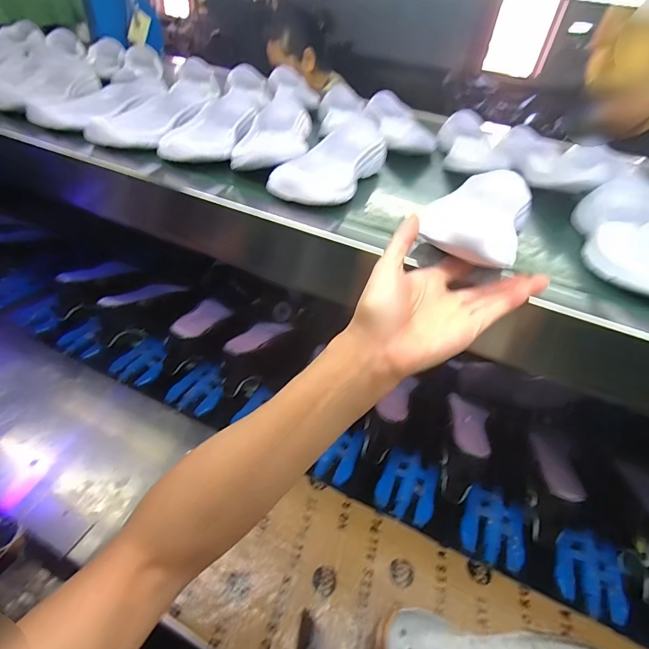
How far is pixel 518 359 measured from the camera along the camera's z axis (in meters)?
0.773

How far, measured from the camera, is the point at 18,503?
0.528m

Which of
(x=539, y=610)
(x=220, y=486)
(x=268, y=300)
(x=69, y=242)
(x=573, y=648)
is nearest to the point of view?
(x=220, y=486)

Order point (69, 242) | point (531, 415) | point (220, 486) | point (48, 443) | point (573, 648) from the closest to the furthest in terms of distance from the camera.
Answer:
point (220, 486) < point (573, 648) < point (48, 443) < point (531, 415) < point (69, 242)

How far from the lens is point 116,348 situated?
781 millimetres

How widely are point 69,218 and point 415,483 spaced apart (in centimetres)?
104.9

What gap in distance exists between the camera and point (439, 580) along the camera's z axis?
501 mm

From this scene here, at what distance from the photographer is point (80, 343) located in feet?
2.616

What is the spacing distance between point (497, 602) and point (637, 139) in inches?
51.06

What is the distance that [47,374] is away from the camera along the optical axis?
26.73 inches

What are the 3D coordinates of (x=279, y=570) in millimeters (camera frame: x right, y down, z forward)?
(-58, 318, 492)

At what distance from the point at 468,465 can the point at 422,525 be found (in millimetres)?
123

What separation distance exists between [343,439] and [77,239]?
2.841ft

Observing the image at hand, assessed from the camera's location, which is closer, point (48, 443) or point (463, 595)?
point (463, 595)

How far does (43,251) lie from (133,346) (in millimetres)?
410

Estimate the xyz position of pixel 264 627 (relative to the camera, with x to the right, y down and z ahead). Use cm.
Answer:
(-7.1, 35.4, 44.6)

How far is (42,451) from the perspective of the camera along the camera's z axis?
58.4cm

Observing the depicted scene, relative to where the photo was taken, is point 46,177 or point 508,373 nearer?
point 508,373

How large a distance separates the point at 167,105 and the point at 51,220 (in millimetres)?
574

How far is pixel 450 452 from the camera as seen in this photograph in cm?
60.1

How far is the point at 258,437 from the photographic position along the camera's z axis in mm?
280

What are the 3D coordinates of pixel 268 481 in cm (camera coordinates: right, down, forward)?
(-4.2, 11.7, 28.3)

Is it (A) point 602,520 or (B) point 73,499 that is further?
(A) point 602,520
